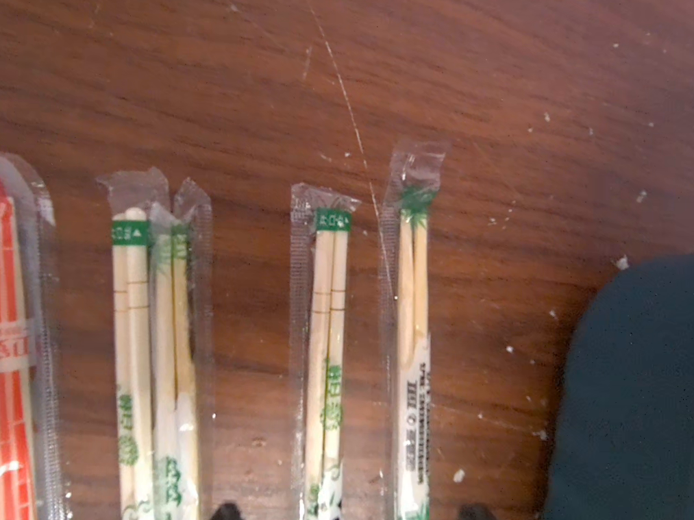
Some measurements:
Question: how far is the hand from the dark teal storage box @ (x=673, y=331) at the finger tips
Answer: 9.3 centimetres

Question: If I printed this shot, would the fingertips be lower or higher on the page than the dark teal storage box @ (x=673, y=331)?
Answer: lower

